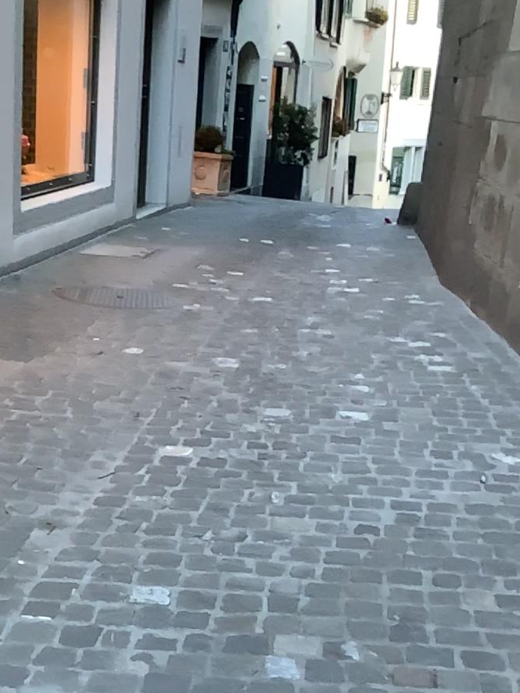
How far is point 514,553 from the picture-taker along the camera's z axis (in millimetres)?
3324

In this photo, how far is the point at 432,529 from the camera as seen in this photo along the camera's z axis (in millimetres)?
3484

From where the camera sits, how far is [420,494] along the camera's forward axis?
377 cm

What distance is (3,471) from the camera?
3816 millimetres

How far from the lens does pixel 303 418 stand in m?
4.57

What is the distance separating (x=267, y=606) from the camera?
9.68 feet

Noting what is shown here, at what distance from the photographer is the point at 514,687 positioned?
8.47ft

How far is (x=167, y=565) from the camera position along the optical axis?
3168mm
